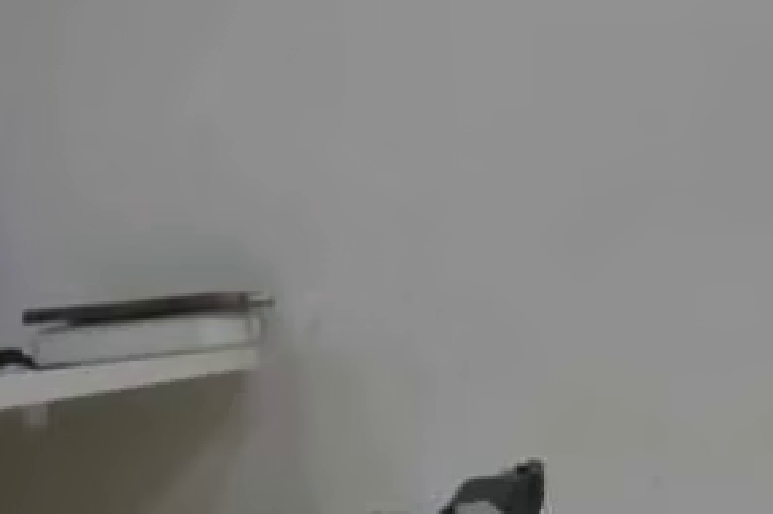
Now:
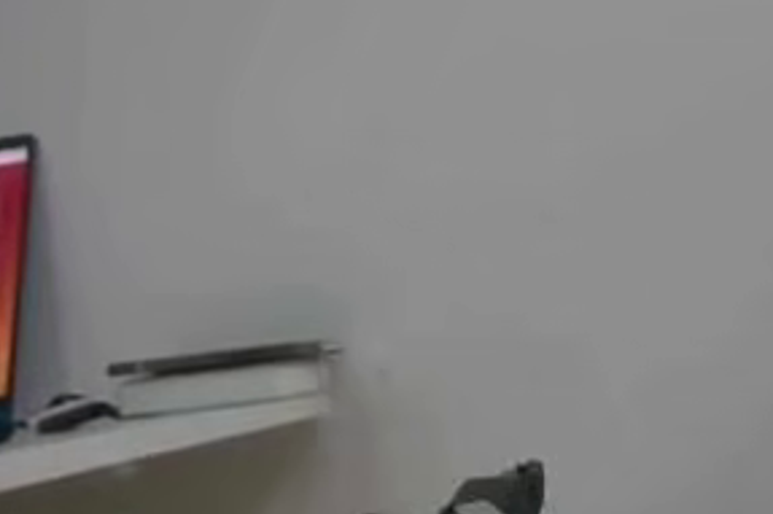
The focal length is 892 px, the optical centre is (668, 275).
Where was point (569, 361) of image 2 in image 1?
[506, 318]
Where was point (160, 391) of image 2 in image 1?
[78, 340]
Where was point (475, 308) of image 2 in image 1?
[411, 262]
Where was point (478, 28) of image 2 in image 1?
out of view
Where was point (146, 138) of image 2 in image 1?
[67, 79]
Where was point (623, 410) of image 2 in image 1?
[560, 368]
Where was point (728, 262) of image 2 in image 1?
[669, 221]
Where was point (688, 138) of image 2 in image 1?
[631, 95]
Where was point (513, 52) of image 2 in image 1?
[454, 1]
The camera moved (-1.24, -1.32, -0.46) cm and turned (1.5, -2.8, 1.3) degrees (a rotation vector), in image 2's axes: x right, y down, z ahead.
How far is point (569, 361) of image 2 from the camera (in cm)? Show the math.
In image 1: (506, 318)
Lens distortion: small
Corrected for the turn = (506, 318) rotated by (-1.5, 2.8, -1.3) degrees = (552, 344)
Parallax in x = 552 - 569 = -17 px
Pixels from centre = 552 - 668 = -116 px
Depth = (focal length × move right - pixels from centre × move ahead) / parallax = (892 × (-1.24) - (-116) × (-0.46)) / (-17) = (-1106.08 - 53.36) / (-17) = -1159.44 / (-17) = 68.2 cm
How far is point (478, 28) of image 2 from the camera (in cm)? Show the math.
In image 1: out of view, so can't triangulate
Estimated depth ≈ 69.5 cm
